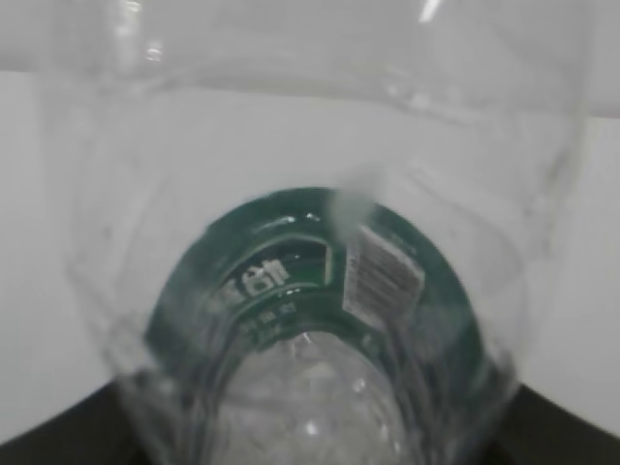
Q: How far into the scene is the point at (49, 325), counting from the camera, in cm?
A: 18.0 centimetres
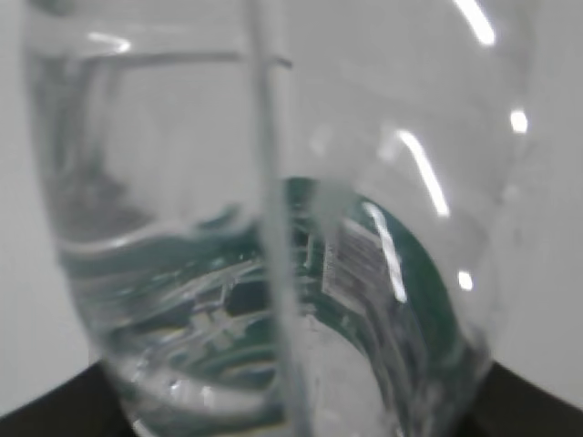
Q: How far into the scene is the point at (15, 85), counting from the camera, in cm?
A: 34.1 centimetres
